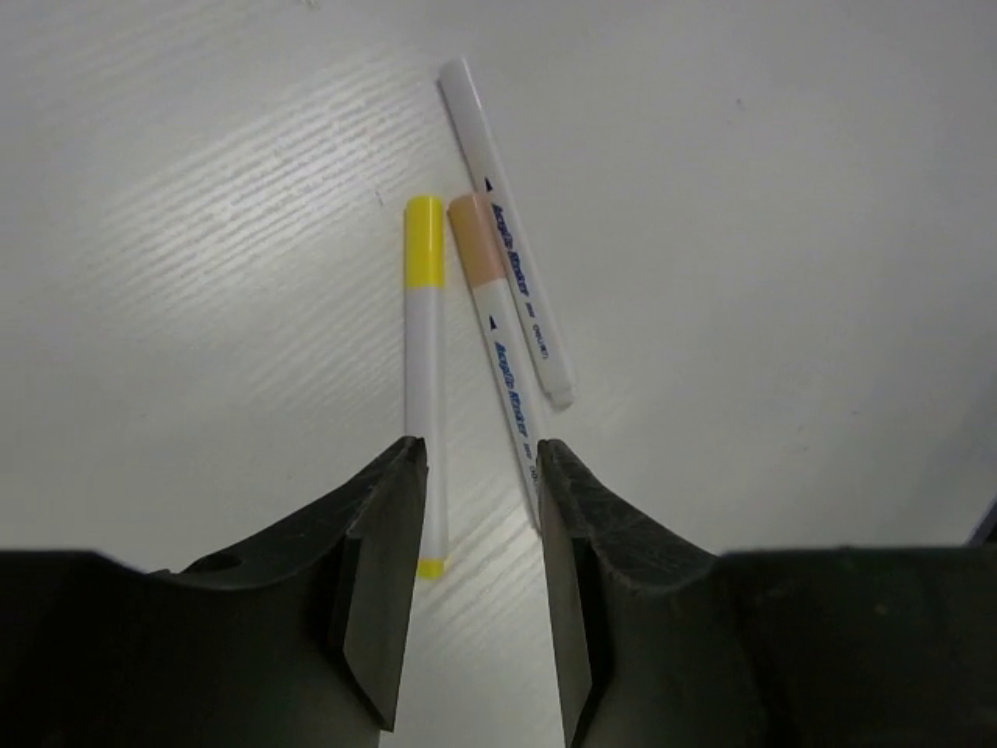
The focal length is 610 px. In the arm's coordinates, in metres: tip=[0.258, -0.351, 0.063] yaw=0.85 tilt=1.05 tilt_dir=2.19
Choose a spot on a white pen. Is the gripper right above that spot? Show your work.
White pen: at (552, 359)
Going straight down, the gripper lands at: (426, 451)
Gap right in the picture ~ 0.043 m
Gap up in the picture ~ 0.031 m
Picture right, in the arm's axes = (cos(yaw), sin(yaw)) = (cos(0.85), sin(0.85)) = (0.660, 0.751)
Picture up, in the arm's axes = (-sin(yaw), cos(yaw)) = (-0.751, 0.660)
Move = gap right * picture right + gap up * picture up = 0.043 * (0.660, 0.751) + 0.031 * (-0.751, 0.660) = (0.005, 0.053) m
Goal = tip + move = (0.258, -0.351) + (0.005, 0.053) = (0.263, -0.298) m
Distance to move = sqrt(0.005**2 + 0.053**2) = 0.053 m
Lined up (within 0.02 m)? 0.053 >= 0.02, so no
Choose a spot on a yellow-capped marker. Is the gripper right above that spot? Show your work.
Yellow-capped marker: at (424, 214)
Going straight down, the gripper lands at: (426, 451)
Gap right in the picture ~ -0.004 m
Gap up in the picture ~ 0.075 m
Picture right, in the arm's axes = (cos(yaw), sin(yaw)) = (cos(0.85), sin(0.85)) = (0.660, 0.751)
Picture up, in the arm's axes = (-sin(yaw), cos(yaw)) = (-0.751, 0.660)
Move = gap right * picture right + gap up * picture up = -0.004 * (0.660, 0.751) + 0.075 * (-0.751, 0.660) = (-0.059, 0.046) m
Goal = tip + move = (0.258, -0.351) + (-0.059, 0.046) = (0.199, -0.305) m
Distance to move = sqrt((-0.059)**2 + 0.046**2) = 0.075 m
Lined up (within 0.02 m)? 0.075 >= 0.02, so no
